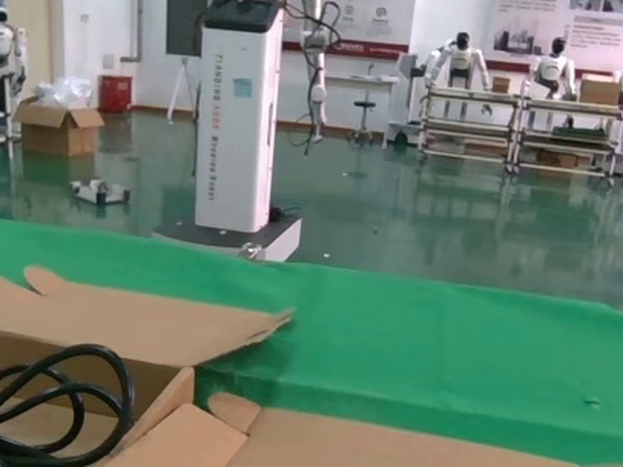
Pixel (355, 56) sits 6.55 meters from the camera.
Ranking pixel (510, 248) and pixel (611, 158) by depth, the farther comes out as pixel (611, 158).
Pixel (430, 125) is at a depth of 6.12 meters.
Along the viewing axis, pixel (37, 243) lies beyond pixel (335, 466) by 0.40 meters.
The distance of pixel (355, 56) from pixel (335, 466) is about 6.50 meters.
